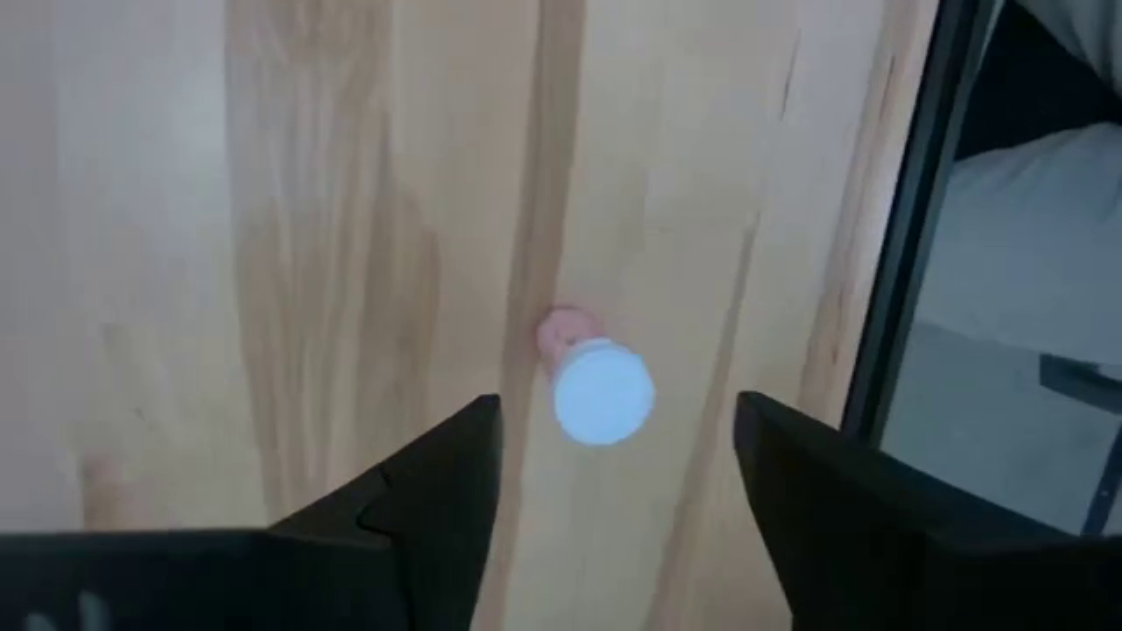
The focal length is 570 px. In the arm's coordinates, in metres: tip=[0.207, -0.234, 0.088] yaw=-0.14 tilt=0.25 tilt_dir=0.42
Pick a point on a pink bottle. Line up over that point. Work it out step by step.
Pink bottle: at (588, 372)
Spot straight below the gripper: (573, 363)
Error right in the picture ≈ 0.003 m
Error up in the picture ≈ -0.003 m
Picture right, in the arm's axes = (cos(yaw), sin(yaw)) = (cos(-0.14), sin(-0.14)) = (0.990, -0.140)
Picture up, in the arm's axes = (-sin(yaw), cos(yaw)) = (0.140, 0.990)
Move = error right × picture right + error up × picture up = 0.003 × (0.990, -0.140) + (-0.003) × (0.140, 0.990) = (0.003, -0.003) m
New position = tip + move = (0.207, -0.234) + (0.003, -0.003) = (0.210, -0.237) m
Length of the move = √(0.003² + (-0.003)²) = 0.004 m
Already lined up (within 0.02 m)? 0.004 < 0.02, so yes
